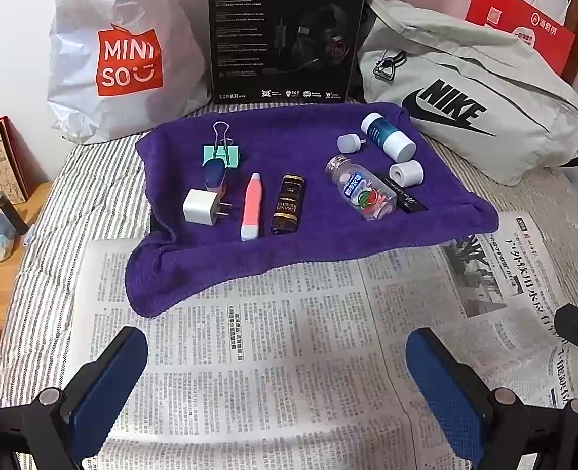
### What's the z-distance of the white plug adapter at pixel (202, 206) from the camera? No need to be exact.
roughly 282 millimeters

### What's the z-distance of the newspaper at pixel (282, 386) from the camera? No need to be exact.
roughly 214 millimeters

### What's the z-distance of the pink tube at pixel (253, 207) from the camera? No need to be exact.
roughly 302 millimeters

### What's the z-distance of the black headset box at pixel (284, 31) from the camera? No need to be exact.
roughly 363 millimeters

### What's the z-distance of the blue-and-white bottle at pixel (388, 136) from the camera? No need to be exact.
roughly 365 millimeters

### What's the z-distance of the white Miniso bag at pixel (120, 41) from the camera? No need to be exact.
roughly 269 millimeters

